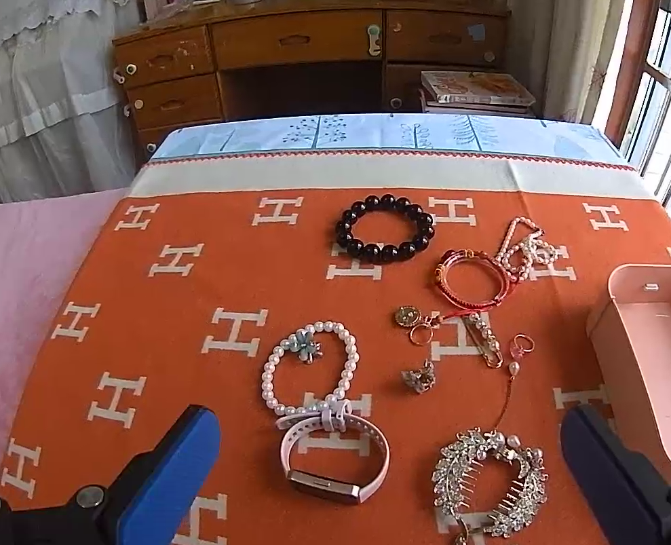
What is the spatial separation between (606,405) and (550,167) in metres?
0.32

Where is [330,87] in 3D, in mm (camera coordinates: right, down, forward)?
(-28, -576, 1212)

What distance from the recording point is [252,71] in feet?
3.96

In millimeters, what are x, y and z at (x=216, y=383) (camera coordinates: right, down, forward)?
(-89, 80, 290)

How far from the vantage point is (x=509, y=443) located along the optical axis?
23.2cm

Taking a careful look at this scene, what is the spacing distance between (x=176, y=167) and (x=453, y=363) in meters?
0.42

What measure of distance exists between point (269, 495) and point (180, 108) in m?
1.27

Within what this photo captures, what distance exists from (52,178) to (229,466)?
1496 millimetres

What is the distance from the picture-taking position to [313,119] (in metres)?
0.57

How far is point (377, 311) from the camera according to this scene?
32.3 cm

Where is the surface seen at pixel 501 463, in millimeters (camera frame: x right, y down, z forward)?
(101, 121, 227)

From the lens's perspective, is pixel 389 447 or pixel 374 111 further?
pixel 374 111

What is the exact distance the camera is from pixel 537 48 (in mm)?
851

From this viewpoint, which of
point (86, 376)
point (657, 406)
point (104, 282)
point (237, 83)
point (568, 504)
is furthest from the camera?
point (237, 83)

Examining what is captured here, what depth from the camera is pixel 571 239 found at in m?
0.36

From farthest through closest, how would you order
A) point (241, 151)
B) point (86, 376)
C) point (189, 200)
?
point (241, 151)
point (189, 200)
point (86, 376)

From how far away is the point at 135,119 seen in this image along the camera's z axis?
123.0cm

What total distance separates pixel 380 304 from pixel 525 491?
17.9 cm

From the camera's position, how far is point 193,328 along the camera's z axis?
328 millimetres

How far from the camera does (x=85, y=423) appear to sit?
0.888 ft

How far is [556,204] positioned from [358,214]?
0.21 metres

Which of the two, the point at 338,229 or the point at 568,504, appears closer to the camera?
the point at 568,504

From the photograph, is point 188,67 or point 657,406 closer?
point 657,406
